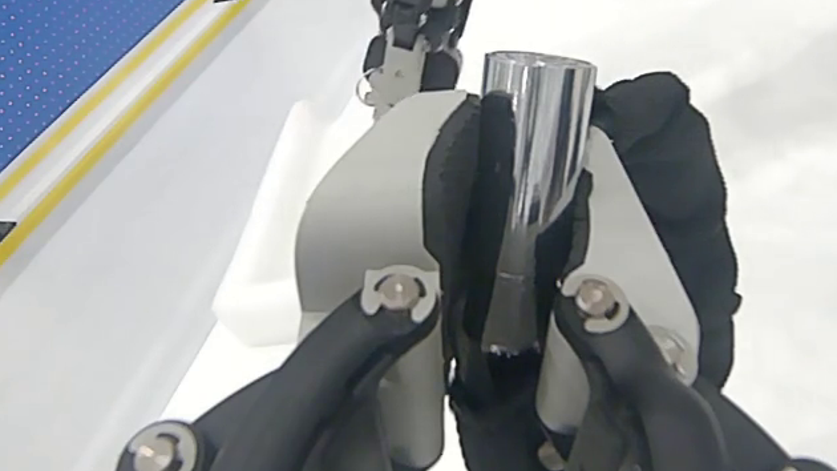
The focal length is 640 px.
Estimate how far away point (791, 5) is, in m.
0.599
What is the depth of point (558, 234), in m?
0.105
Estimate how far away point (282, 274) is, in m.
0.483
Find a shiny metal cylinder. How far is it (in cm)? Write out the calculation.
Pixel: (534, 105)
Endpoints: (511, 353), (541, 55)
Size in the image = √((541 − 511)² + (353 − 55)²) = 300 px
Physical size ≈ 5.0 cm
Distance = focal length × physical size ÷ size in the image = 640 × 5.0 ÷ 300 = 10.7 cm
